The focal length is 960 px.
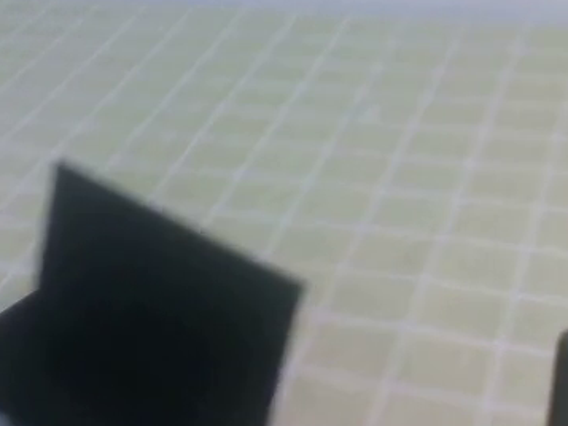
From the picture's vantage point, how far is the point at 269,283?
402 mm

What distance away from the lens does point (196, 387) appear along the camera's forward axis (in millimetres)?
425

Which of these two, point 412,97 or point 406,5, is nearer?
point 412,97

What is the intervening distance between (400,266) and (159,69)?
0.333 m

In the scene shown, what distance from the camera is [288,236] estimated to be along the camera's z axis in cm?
60.0

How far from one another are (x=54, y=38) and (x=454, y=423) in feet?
1.857

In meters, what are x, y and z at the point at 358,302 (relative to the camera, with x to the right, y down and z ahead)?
(0.042, 0.051, 0.542)

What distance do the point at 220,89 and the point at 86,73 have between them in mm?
126

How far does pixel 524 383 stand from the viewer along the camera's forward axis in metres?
0.481

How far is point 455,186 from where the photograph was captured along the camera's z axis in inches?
24.63

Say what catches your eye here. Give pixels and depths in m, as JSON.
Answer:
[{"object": "case", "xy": [129, 375], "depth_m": 0.449}]

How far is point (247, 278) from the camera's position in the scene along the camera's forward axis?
0.408m

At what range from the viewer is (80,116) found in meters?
0.754

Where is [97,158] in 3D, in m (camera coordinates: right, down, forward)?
(-0.136, -0.040, 0.703)

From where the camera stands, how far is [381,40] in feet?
2.642

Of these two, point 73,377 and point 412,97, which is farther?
point 412,97

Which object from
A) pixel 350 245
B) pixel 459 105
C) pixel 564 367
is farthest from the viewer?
pixel 459 105

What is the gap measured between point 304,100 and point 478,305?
0.862ft
